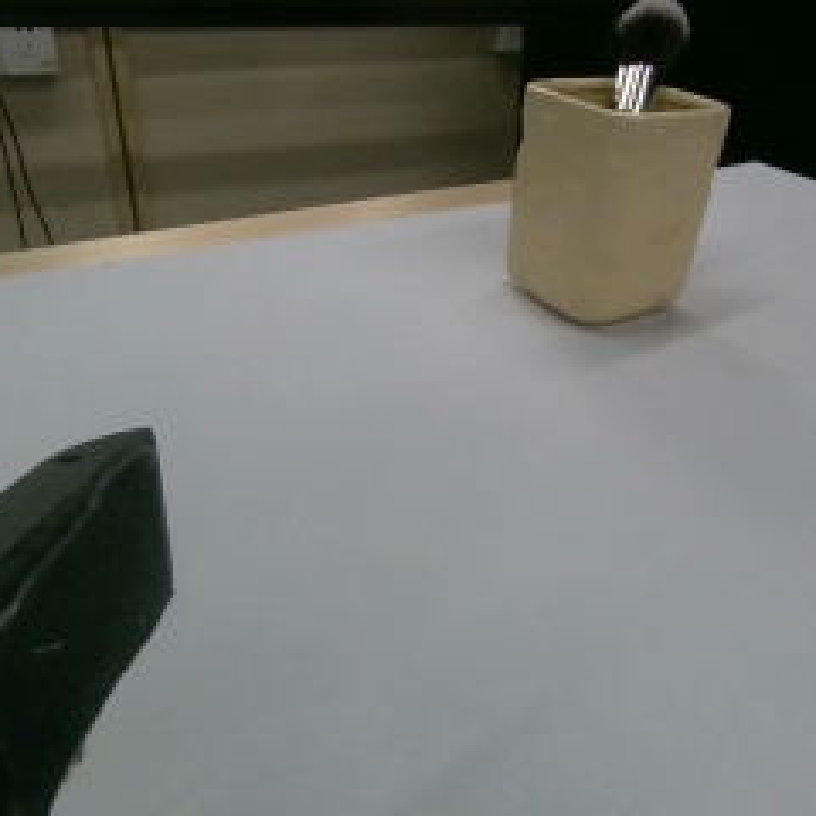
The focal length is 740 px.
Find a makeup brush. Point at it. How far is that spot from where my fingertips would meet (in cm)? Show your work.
Where the fingertips would meet: pixel (499, 457), depth ≈ 11.4 cm
Makeup brush: pixel (637, 76), depth ≈ 39.1 cm
Ahead = object depth - fingertip depth = 39.1 - 11.4 = 27.7 cm
Right of the fingertips ≈ 9.7 cm
Down from the fingertips ≈ -18.4 cm
Straight-line distance = √(ahead² + right² + down²) = √(27.7² + 9.7² + (-18.4)²) = 34.6 cm
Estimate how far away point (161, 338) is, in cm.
35.2
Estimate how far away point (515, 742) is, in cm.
18.9
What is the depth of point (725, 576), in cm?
24.4
